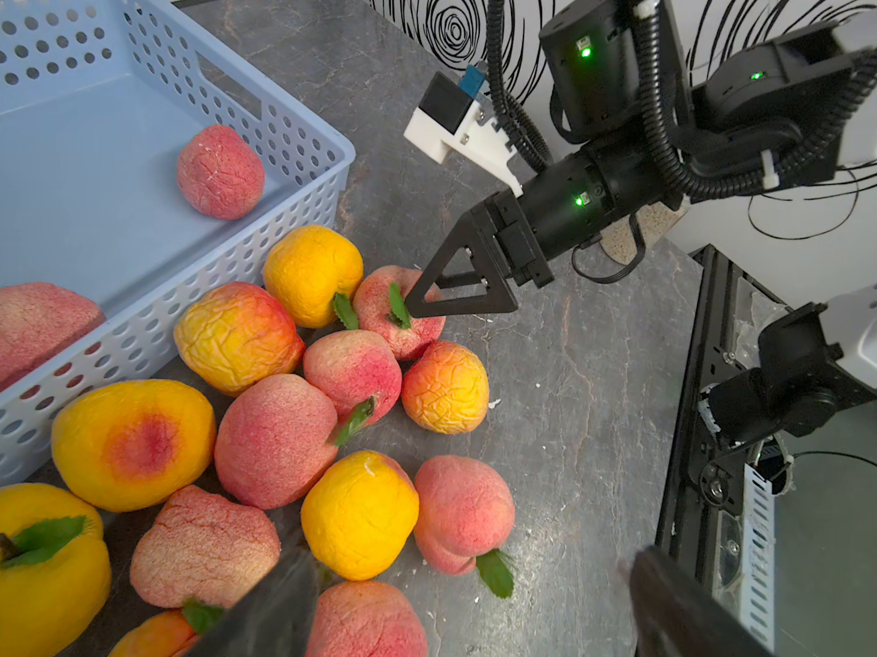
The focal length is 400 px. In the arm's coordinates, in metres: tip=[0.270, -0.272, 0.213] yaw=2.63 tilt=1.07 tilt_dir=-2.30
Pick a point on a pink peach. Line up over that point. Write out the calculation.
Pink peach: pixel (366, 632)
Where the gripper would land: (369, 589)
Offset right in the image ≈ -0.002 m
Offset up in the image ≈ -0.017 m
Image right, in the arm's axes = (cos(yaw), sin(yaw)) = (cos(2.63), sin(2.63)) = (-0.872, 0.490)
Image up, in the arm's axes = (-sin(yaw), cos(yaw)) = (-0.490, -0.872)
Move = offset right × image right + offset up × image up = -0.002 × (-0.872, 0.490) + (-0.017) × (-0.490, -0.872) = (0.010, 0.014) m
Target = tip + move = (0.270, -0.272) + (0.010, 0.014) = (0.280, -0.258) m
Distance to move = √(0.010² + 0.014²) = 0.017 m
Lined up already (within 0.02 m)? 0.017 < 0.02, so yes
